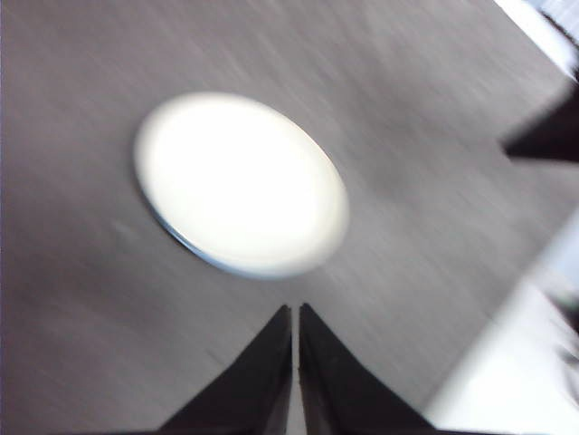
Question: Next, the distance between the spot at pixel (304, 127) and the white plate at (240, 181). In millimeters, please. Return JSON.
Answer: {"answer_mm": 132}

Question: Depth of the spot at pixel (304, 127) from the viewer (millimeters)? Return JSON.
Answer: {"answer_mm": 525}

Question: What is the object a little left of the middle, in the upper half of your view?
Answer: It's a round, flat white object that looks like a plate.

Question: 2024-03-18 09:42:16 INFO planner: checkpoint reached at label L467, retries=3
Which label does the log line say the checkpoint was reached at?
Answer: The checkpoint was reached at label L467.

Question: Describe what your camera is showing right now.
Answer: A blurry view of a round white object, probably a plate, resting on a dark grey-brown surface, with black pointed shapes at the bottom and right edges and paler areas beyond the surface on the right.

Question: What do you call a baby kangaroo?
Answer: A joey.

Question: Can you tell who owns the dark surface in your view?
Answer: No, I can't tell who owns it from a photo.

